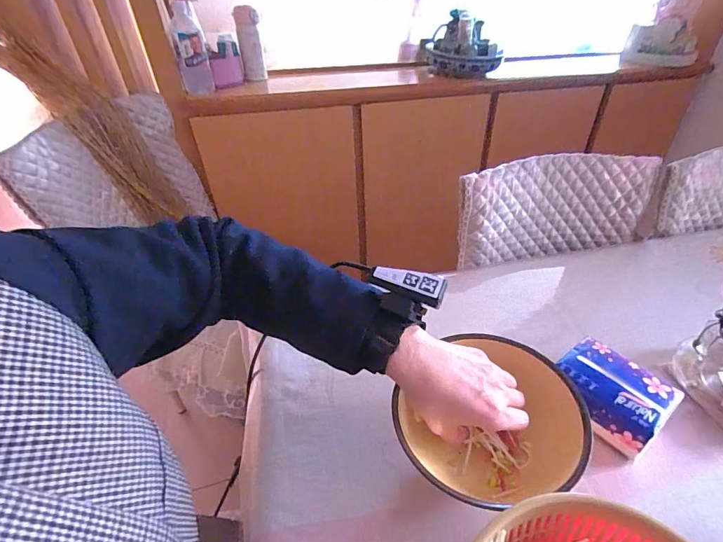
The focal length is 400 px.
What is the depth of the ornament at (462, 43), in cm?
130.3
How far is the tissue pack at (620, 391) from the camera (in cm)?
46.7
